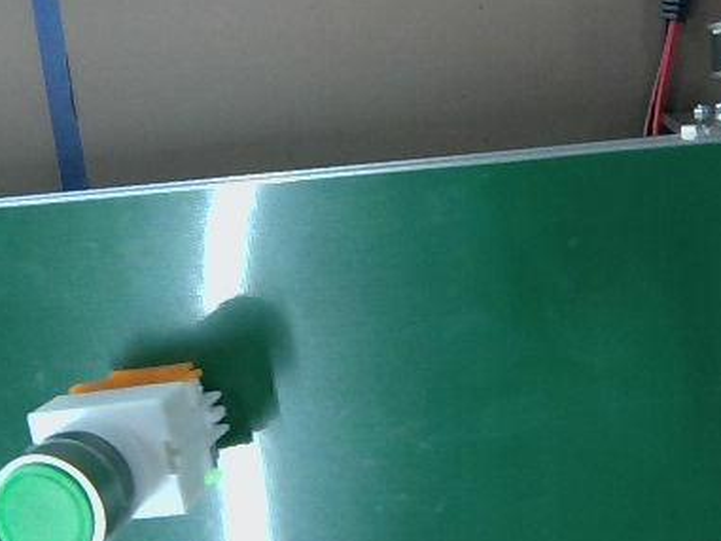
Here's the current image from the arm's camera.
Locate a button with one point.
(x=112, y=464)
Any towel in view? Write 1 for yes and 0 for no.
0
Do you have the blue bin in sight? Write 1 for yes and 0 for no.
0
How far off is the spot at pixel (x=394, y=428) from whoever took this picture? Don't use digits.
Two hundred thirty-seven millimetres.
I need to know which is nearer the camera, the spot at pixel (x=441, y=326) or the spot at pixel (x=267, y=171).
The spot at pixel (x=441, y=326).
